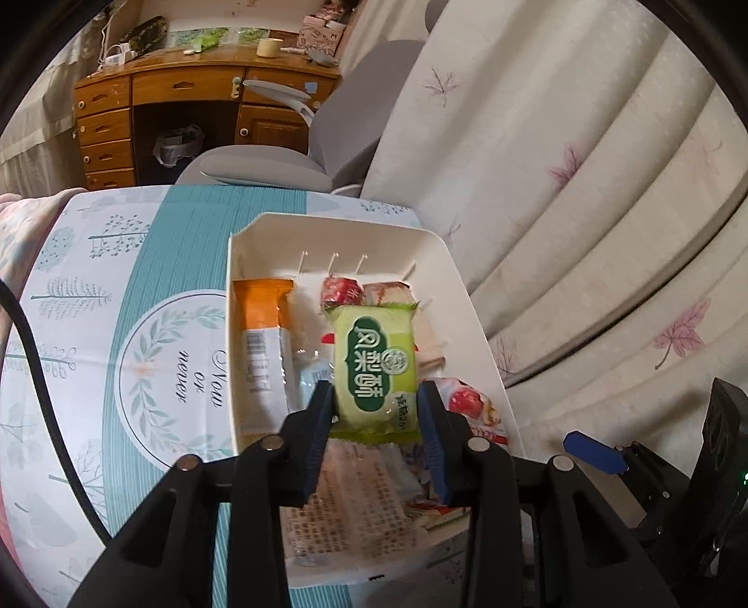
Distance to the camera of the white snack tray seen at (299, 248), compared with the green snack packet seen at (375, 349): farther.
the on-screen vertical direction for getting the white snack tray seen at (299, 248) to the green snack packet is down
